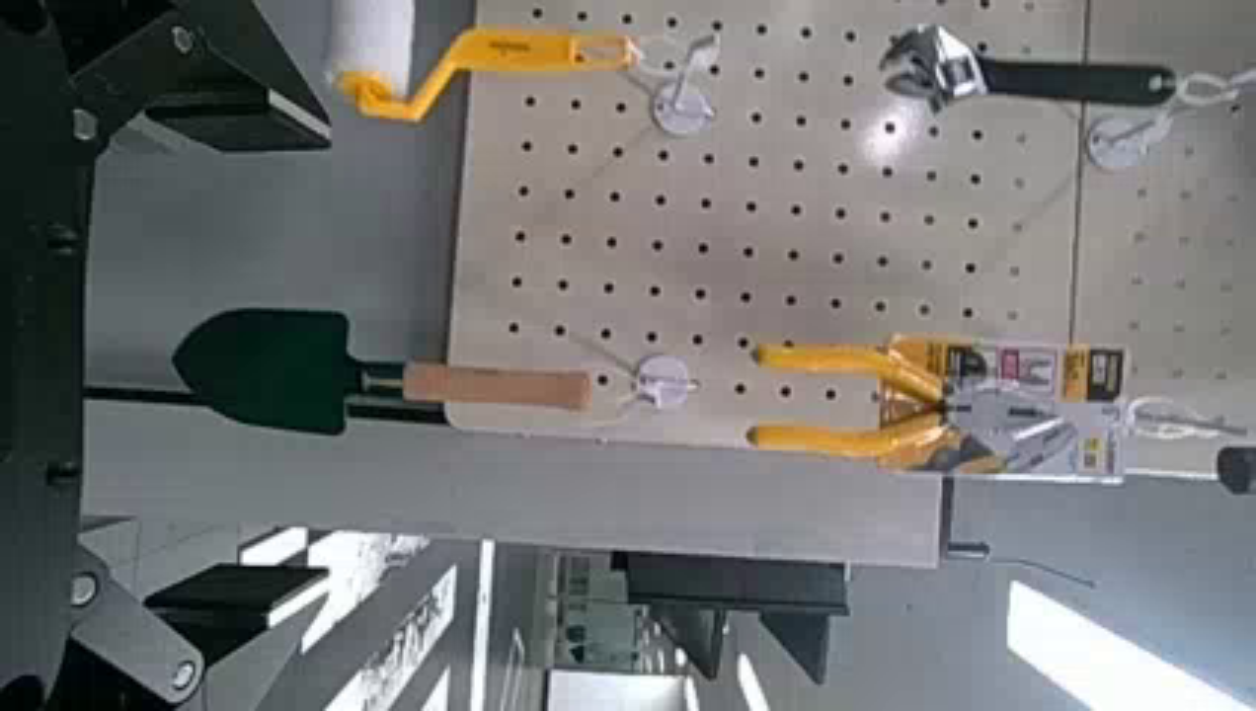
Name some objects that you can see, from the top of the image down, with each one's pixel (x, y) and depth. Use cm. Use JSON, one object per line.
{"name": "yellow paint roller", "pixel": [368, 60], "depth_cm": 31.4}
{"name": "white pegboard", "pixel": [819, 202], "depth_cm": 40.9}
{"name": "white pegboard", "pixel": [1165, 244], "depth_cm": 41.3}
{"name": "white round security tag", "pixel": [665, 380], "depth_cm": 40.1}
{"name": "yellow handled pliers", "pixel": [1020, 431], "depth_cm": 32.5}

